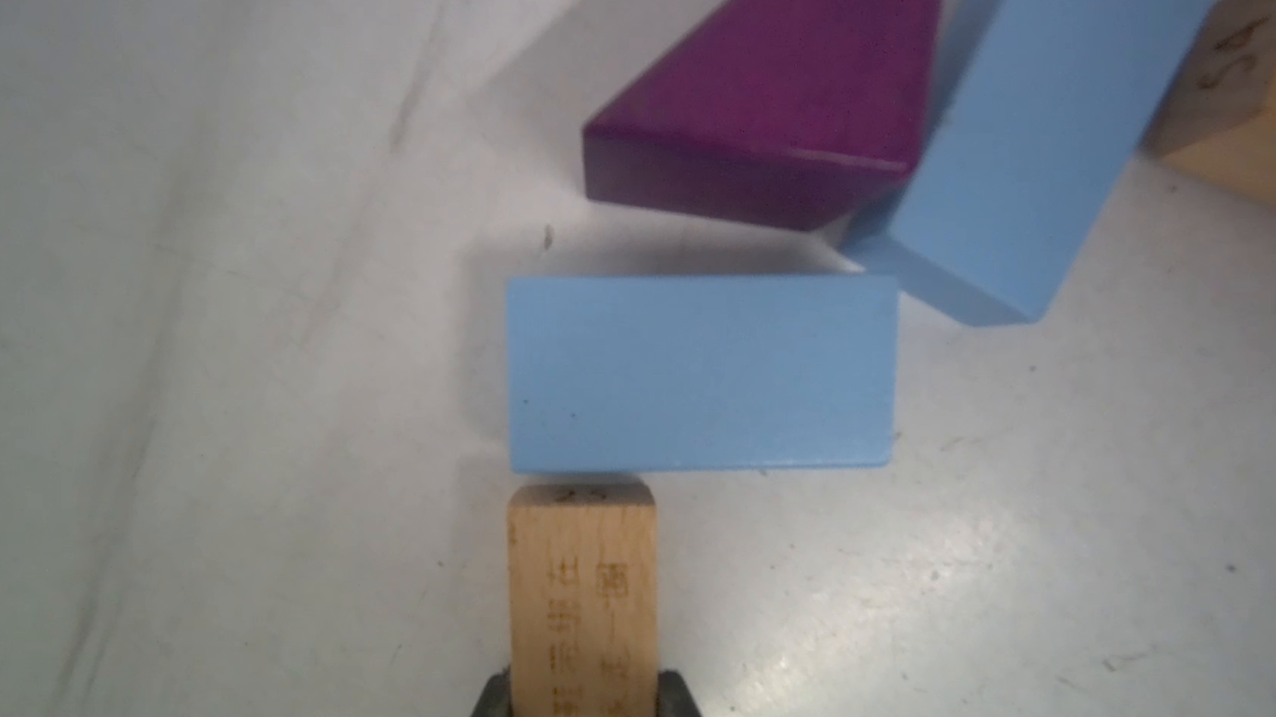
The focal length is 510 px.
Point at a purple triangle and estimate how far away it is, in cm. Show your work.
Location: (775, 87)
Edge pixels: (657, 61), (927, 99)
Apparent size = √((927 - 657)² + (99 - 61)²) = 273 px
Real size ≈ 3.2 cm
Depth = focal length × real size / apparent size = 510 × 3.2 / 273 = 6.0 cm
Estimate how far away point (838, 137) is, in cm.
6.0
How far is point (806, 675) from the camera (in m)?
0.095
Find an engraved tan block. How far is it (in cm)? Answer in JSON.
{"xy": [581, 579], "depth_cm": 7.6}
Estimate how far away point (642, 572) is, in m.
0.076
